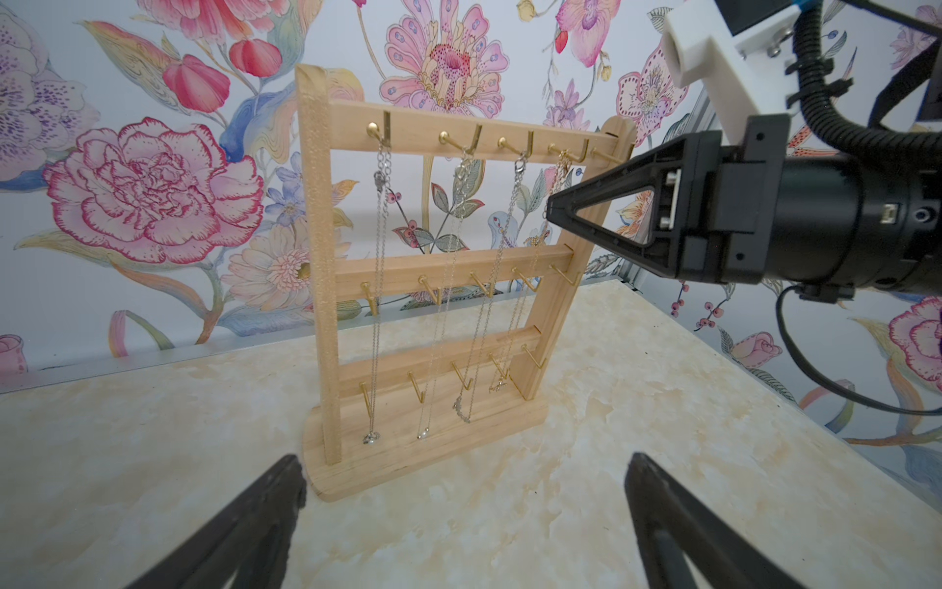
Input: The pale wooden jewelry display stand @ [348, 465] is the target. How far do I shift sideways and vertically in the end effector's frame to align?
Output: left 10.1 cm and down 16.7 cm
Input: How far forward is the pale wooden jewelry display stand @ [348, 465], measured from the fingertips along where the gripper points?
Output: about 12.6 cm
